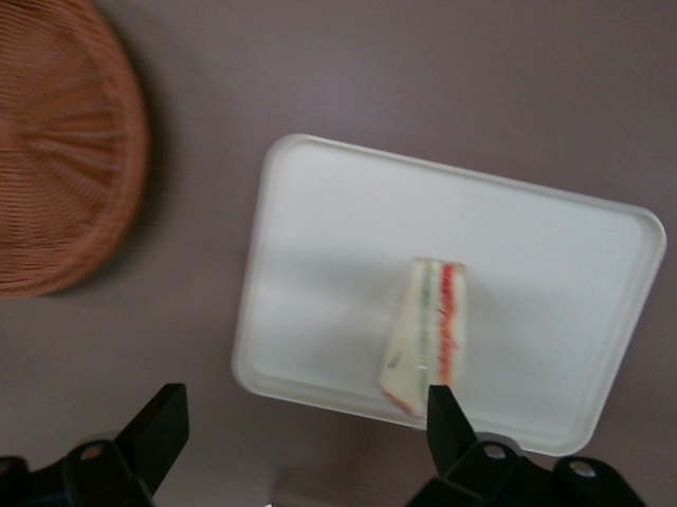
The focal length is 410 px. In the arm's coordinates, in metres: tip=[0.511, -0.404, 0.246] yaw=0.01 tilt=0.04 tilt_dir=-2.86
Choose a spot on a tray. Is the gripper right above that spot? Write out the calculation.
Tray: at (318, 265)
Where the gripper would land: (338, 268)
Error right in the image ≈ -0.019 m
Error up in the image ≈ 0.003 m
Image right, in the arm's axes = (cos(yaw), sin(yaw)) = (cos(0.01), sin(0.01)) = (1.000, 0.010)
Image up, in the arm's axes = (-sin(yaw), cos(yaw)) = (-0.010, 1.000)
Move = error right × image right + error up × image up = -0.019 × (1.000, 0.010) + 0.003 × (-0.010, 1.000) = (-0.019, 0.003) m
Goal = tip + move = (0.511, -0.404) + (-0.019, 0.003) = (0.492, -0.401) m
Length of the move = √((-0.019)² + 0.003²) = 0.019 m
Lined up (within 0.02 m)? 0.019 < 0.02, so yes
